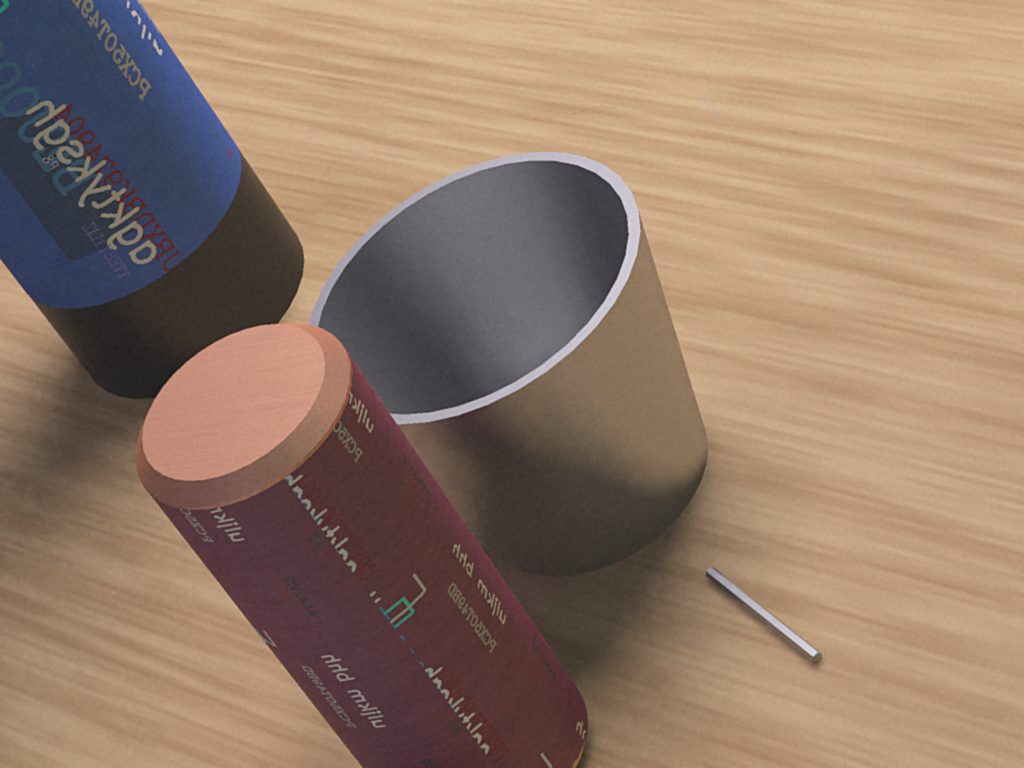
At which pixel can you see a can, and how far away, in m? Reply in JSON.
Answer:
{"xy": [353, 558], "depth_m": 0.670}

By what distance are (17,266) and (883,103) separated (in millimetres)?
252

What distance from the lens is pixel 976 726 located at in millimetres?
695

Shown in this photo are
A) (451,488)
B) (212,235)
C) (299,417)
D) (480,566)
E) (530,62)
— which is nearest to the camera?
(299,417)

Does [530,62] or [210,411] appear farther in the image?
[530,62]

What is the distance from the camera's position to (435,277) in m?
0.801

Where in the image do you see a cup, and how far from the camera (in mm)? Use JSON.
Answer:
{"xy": [497, 317], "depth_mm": 811}

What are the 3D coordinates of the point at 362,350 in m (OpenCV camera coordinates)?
(-0.038, -0.009, 0.787)

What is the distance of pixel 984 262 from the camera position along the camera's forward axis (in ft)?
2.618

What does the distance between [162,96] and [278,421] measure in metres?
0.235

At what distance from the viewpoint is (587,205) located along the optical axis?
0.781 meters

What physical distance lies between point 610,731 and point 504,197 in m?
0.143

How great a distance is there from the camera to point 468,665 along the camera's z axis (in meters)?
0.700

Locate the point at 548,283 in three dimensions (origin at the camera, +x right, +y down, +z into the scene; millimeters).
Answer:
(10, -26, 806)

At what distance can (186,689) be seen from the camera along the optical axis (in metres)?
0.820

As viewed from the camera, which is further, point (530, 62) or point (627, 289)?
point (530, 62)

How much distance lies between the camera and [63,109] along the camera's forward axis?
84.6cm

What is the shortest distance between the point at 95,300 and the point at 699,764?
25.8 cm

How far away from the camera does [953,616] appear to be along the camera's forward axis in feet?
2.363
